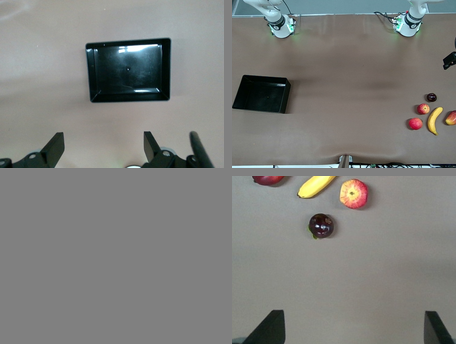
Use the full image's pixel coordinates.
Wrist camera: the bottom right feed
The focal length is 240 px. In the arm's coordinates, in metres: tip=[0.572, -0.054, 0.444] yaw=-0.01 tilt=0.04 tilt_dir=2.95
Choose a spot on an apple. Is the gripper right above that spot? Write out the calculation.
Apple: pixel (354, 194)
Where the gripper would land: (372, 243)
Gap right in the image: about -0.037 m
Gap up in the image: about 0.123 m
Image right, in the arm's axes = (cos(yaw), sin(yaw)) = (cos(-0.01), sin(-0.01)) = (1.000, -0.010)
Image up, in the arm's axes = (-sin(yaw), cos(yaw)) = (0.010, 1.000)
Move = gap right * image right + gap up * image up = -0.037 * (1.000, -0.010) + 0.123 * (0.010, 1.000) = (-0.036, 0.123) m
Goal = tip + move = (0.572, -0.054) + (-0.036, 0.123) = (0.536, 0.069) m
Length of the move = sqrt((-0.036)^2 + 0.123^2) = 0.128 m
Lined up (within 0.02 m)? 0.128 >= 0.02, so no
